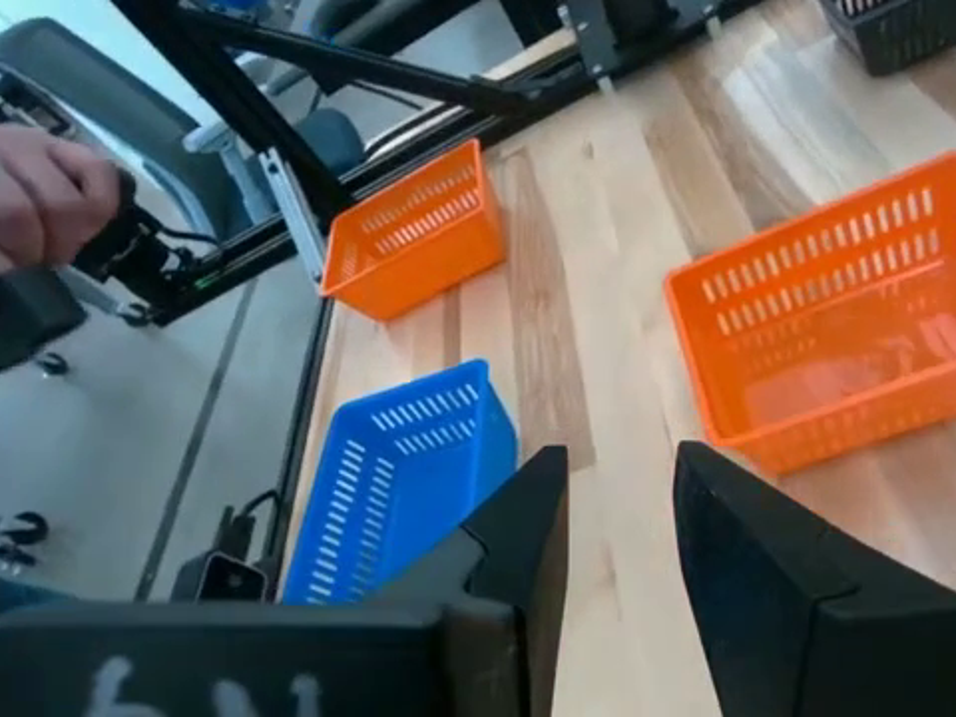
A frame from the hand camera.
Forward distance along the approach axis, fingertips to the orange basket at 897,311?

Along where the gripper points, the separation between its tips and the orange basket at 897,311 is 8.5 in.

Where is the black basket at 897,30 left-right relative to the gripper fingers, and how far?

The off-center distance of the black basket at 897,30 from the gripper centerline is 8.2 in to the right.

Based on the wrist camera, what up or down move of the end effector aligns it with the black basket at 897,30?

The up/down offset of the black basket at 897,30 from the tool axis, in the gripper's frame, is 4.5 in up.

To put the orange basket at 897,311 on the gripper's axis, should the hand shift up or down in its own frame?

In the gripper frame, the vertical direction toward the orange basket at 897,311 is down.

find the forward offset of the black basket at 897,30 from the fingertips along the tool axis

The along-axis distance from the fingertips to the black basket at 897,30 works out to 14.7 in.

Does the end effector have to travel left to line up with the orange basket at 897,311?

No

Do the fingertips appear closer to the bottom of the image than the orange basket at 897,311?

Yes.

